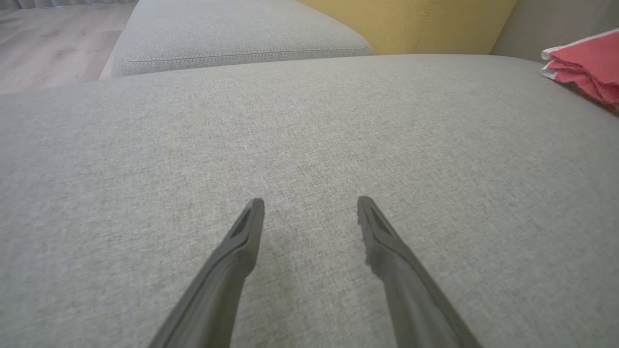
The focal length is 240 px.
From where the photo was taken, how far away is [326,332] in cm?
8.5

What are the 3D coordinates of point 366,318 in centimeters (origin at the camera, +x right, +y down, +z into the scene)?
(2.2, 5.1, 8.9)

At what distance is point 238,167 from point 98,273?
77mm

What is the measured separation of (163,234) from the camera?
0.103 m

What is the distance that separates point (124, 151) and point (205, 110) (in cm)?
6.1

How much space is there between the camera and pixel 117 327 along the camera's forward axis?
79 millimetres

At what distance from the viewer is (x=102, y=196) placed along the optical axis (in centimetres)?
11.4

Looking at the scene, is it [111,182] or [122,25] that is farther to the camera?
[122,25]

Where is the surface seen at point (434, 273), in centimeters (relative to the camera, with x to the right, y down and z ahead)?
(5.5, 3.9, 10.2)

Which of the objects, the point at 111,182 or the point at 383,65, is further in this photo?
the point at 383,65

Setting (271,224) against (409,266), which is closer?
(409,266)

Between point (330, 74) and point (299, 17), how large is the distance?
1.327 feet

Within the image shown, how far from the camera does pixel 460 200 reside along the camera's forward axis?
0.132 m

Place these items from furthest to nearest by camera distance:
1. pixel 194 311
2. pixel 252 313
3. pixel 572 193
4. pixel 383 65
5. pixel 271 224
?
1. pixel 383 65
2. pixel 572 193
3. pixel 271 224
4. pixel 252 313
5. pixel 194 311

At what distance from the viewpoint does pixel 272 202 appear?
12.0 cm

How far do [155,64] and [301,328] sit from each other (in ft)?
1.520

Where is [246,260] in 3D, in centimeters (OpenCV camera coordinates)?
(-2.1, 2.5, 7.9)

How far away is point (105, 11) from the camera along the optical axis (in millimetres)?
2041

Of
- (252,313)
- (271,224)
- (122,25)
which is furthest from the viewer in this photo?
(122,25)

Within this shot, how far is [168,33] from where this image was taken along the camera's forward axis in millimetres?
414

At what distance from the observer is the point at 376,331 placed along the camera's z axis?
3.40 inches

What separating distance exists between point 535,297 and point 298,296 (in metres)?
0.105

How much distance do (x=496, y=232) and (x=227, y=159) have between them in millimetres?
152
